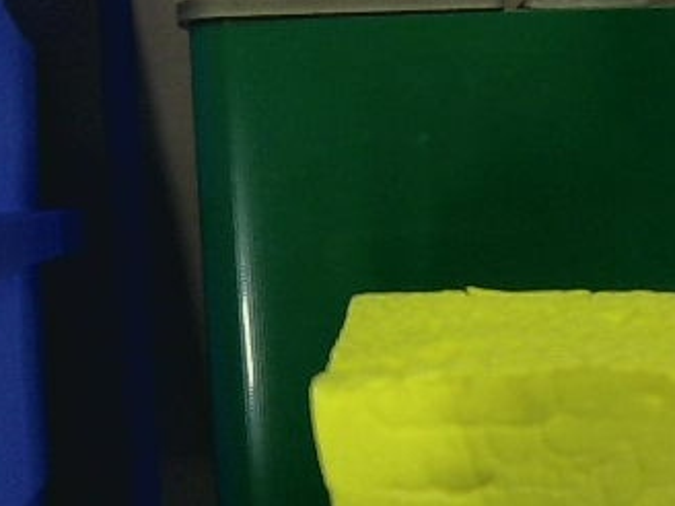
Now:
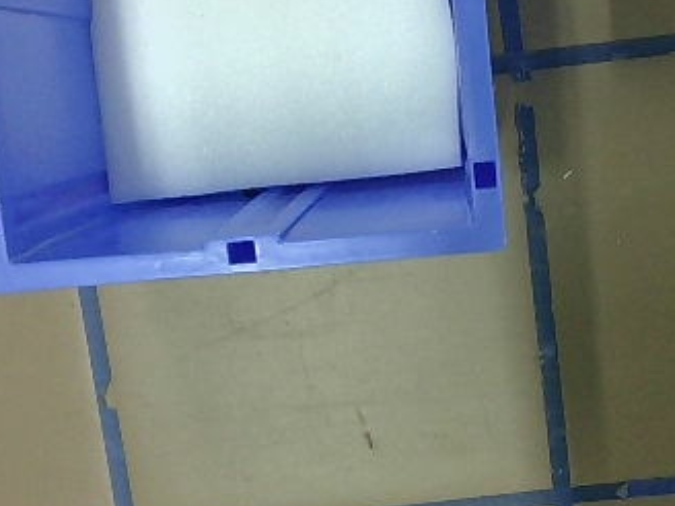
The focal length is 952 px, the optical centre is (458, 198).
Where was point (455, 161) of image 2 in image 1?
out of view
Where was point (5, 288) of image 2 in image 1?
out of view
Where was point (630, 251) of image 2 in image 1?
out of view
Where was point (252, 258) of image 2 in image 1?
out of view
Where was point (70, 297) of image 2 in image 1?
out of view
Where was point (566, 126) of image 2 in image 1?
out of view
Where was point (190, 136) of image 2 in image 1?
out of view
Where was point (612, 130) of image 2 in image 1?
out of view
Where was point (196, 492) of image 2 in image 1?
out of view
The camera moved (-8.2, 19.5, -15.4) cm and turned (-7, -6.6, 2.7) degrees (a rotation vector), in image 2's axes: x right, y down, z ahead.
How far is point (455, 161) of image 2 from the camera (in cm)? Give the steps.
In image 1: out of view, so can't triangulate
Depth ~ 46.4 cm
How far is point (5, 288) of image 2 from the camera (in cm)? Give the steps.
In image 1: out of view, so can't triangulate
Depth ~ 36.8 cm
